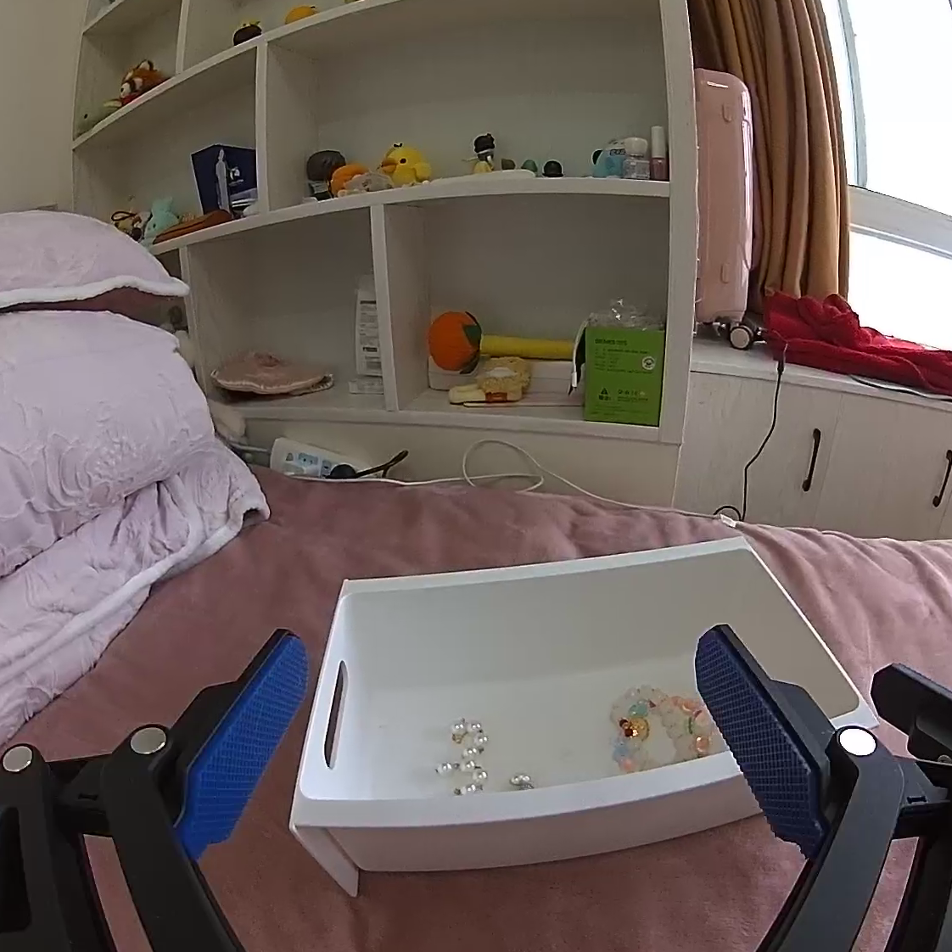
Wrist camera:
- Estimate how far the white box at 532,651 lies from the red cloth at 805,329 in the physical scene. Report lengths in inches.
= 38.3
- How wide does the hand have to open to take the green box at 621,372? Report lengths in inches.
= 3.8
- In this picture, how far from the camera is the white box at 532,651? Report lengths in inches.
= 14.4
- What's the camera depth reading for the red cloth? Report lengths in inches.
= 36.9
